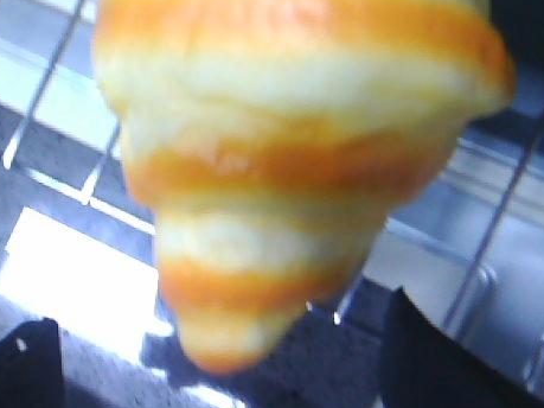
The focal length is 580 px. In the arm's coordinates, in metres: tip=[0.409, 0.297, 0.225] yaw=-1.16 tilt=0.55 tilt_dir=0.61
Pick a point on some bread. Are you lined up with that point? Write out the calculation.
Bread: pixel (293, 76)
Where the gripper would land: (221, 360)
Error right in the image ≈ 0.016 m
Error up in the image ≈ 0.044 m
Image right, in the arm's axes = (cos(yaw), sin(yaw)) = (cos(-1.16), sin(-1.16)) = (0.399, -0.917)
Image up, in the arm's axes = (-sin(yaw), cos(yaw)) = (0.917, 0.399)
Move = error right × image right + error up × image up = 0.016 × (0.399, -0.917) + 0.044 × (0.917, 0.399) = (0.047, 0.003) m
New position = tip + move = (0.409, 0.297) + (0.047, 0.003) = (0.456, 0.300) m
Length of the move = √(0.047² + 0.003²) = 0.047 m
Lined up (within 0.02 m)? 0.047 ≥ 0.02, so no
